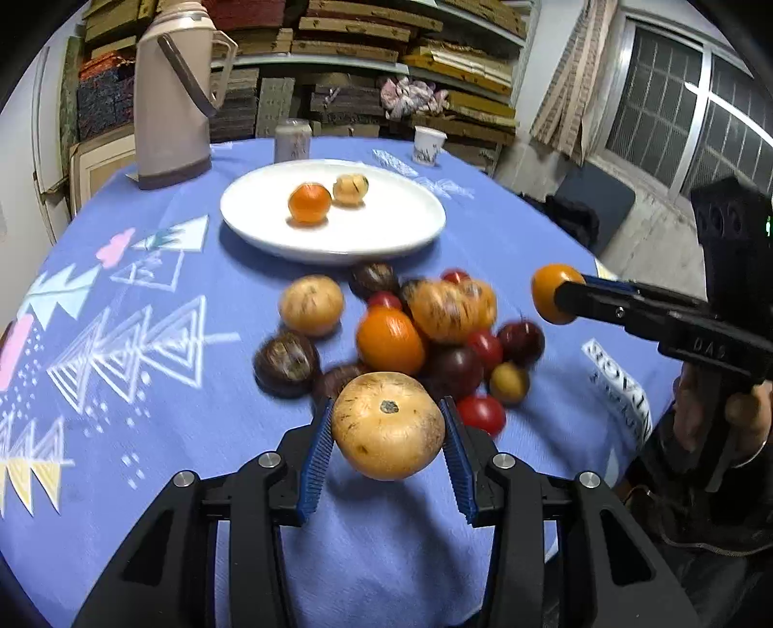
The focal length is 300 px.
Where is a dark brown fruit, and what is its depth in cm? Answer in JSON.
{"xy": [285, 365], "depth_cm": 16.3}
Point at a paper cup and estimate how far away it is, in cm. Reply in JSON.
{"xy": [428, 140], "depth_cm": 55.6}
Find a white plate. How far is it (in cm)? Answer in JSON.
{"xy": [401, 217], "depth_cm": 35.4}
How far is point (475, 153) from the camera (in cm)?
149.5
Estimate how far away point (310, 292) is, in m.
0.193
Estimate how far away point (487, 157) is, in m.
1.547
